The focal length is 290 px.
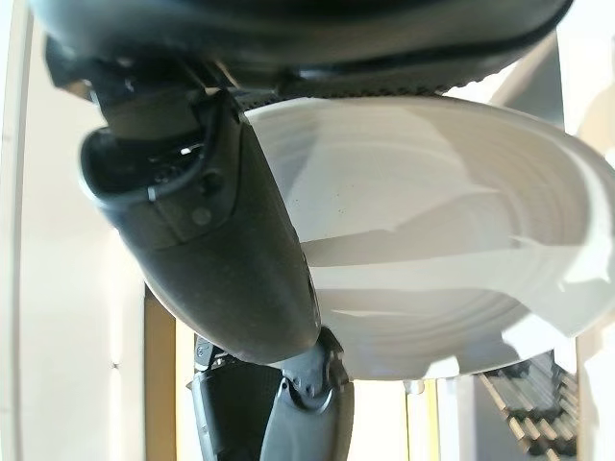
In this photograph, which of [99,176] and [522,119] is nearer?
[99,176]

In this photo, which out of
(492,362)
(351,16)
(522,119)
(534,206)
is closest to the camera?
(351,16)

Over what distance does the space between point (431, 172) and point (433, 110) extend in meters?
0.034

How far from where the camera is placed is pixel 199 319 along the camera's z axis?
6.9 centimetres

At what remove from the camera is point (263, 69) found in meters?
0.052

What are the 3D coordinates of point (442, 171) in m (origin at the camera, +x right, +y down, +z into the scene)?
(0.052, -0.026, 0.111)

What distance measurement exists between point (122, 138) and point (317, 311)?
2.66 inches

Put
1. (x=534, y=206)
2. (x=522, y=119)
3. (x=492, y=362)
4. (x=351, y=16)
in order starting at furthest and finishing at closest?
(x=492, y=362), (x=534, y=206), (x=522, y=119), (x=351, y=16)

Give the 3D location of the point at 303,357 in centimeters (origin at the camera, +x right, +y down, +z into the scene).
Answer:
(-0.1, 4.6, 11.2)

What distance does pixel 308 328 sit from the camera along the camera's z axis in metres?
0.085

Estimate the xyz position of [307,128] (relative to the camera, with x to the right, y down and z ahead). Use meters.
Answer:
(0.000, -0.036, 0.094)

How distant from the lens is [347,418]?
0.426ft

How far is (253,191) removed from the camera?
2.36 inches

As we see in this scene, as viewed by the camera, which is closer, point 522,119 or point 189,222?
point 189,222

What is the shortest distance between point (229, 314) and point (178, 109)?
0.046 m

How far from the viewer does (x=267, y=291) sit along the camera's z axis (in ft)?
0.232

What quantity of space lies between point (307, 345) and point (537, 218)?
0.104 meters

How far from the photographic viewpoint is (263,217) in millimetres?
63

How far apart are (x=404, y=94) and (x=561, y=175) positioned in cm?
7.2

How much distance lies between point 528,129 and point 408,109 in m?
0.036

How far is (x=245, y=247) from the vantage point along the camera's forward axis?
63 mm

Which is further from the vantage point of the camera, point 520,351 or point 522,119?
point 520,351

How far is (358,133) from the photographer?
9.7 cm
